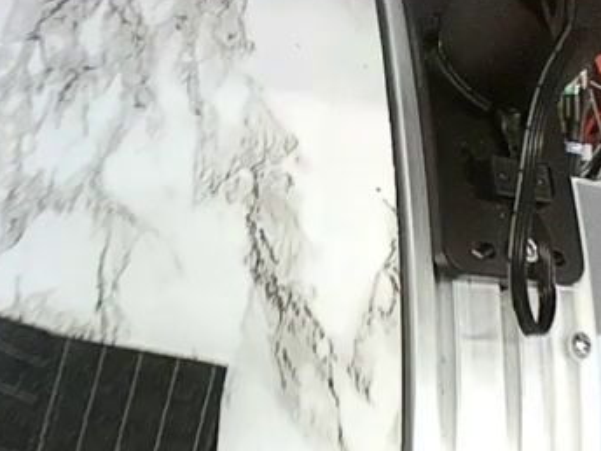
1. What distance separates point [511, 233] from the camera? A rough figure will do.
Estimated at 21 cm.
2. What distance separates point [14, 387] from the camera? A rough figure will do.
Estimated at 16 cm.
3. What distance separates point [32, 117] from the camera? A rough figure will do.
Estimated at 20 cm.
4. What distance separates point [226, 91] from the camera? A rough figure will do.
Estimated at 22 cm.
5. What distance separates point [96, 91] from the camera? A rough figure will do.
Estimated at 21 cm.
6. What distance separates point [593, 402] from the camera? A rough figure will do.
Estimated at 21 cm.
